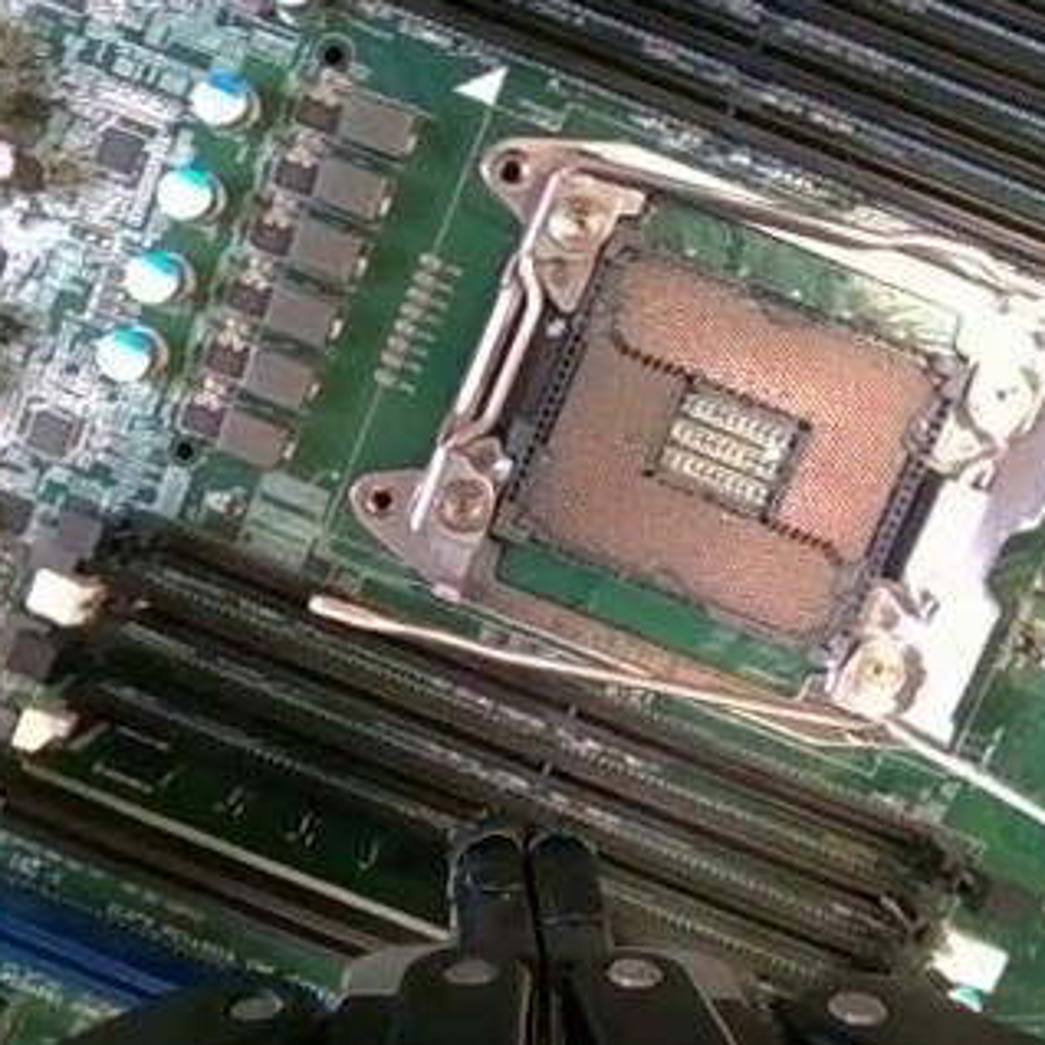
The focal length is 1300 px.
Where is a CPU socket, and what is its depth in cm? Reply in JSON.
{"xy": [711, 438], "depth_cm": 20.2}
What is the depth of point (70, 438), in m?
0.209
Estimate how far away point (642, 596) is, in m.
0.205
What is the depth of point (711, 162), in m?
0.200
